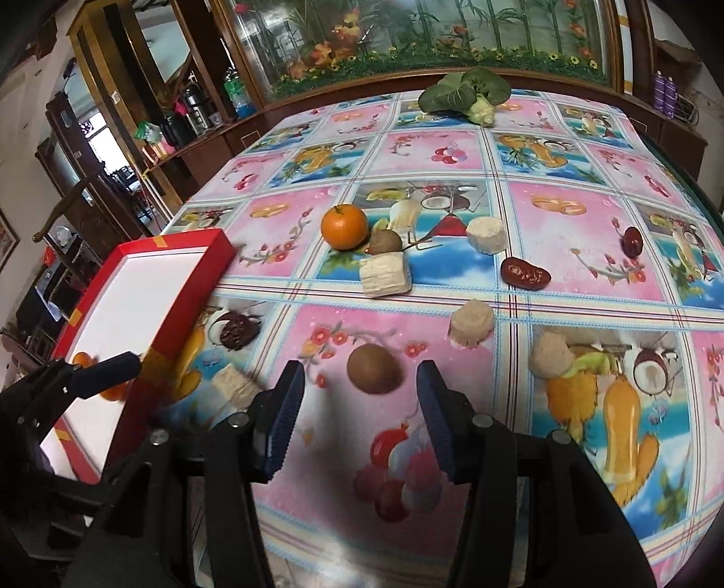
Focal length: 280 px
Question: Work out how far the spot at x=336, y=461 is from the dark round fruit @ x=235, y=330. Give it in centimeters.
Answer: Going straight from the spot at x=336, y=461 to the dark round fruit @ x=235, y=330 covers 10.3 cm.

Question: Work out how far the spot at x=401, y=83 is from the red-rimmed white tray @ x=190, y=290. Give it in centimeters.
Answer: Going straight from the spot at x=401, y=83 to the red-rimmed white tray @ x=190, y=290 covers 120.3 cm.

Question: Work out how far the spot at x=280, y=241 is from the spot at x=583, y=187. Give it in centimeters.
Answer: Going straight from the spot at x=280, y=241 to the spot at x=583, y=187 covers 29.7 cm.

Question: Work out how far the leafy green vegetable @ x=465, y=93 is from the spot at x=406, y=330. Give it in centimeters.
Answer: Going straight from the leafy green vegetable @ x=465, y=93 to the spot at x=406, y=330 covers 35.2 cm.

Question: Work out how far the brown kiwi-like fruit @ x=373, y=367 is from the spot at x=145, y=174. Give it in centimeters.
Answer: Going straight from the brown kiwi-like fruit @ x=373, y=367 to the spot at x=145, y=174 covers 222.8 cm.

Question: How far back from the lens is the dark round fruit @ x=235, y=330, in centimeters?
Answer: The camera sees the dark round fruit @ x=235, y=330 at a depth of 16.8 cm.

